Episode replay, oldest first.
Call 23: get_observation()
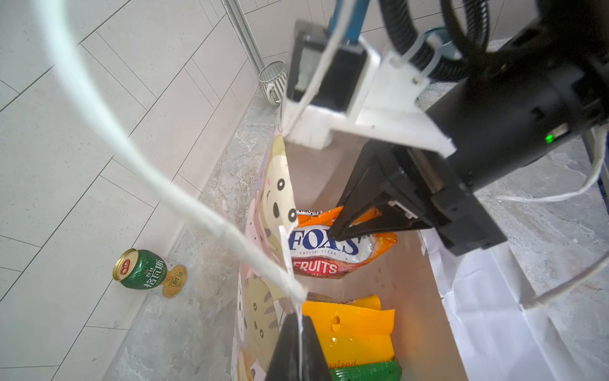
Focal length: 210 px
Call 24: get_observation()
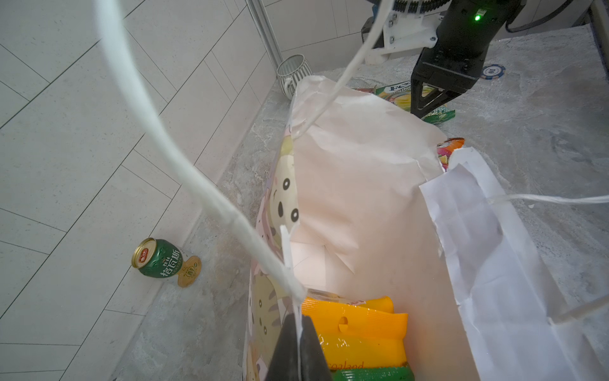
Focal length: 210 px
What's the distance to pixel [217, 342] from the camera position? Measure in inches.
14.6
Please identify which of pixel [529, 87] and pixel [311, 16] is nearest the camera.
pixel [529, 87]
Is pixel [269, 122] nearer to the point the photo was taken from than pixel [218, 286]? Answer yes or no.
no
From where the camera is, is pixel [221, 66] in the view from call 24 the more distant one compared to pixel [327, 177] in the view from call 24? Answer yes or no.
yes
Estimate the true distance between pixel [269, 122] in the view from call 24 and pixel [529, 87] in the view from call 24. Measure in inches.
22.1
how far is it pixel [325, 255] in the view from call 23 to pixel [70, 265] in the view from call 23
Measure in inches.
18.3
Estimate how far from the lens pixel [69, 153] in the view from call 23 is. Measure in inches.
14.3
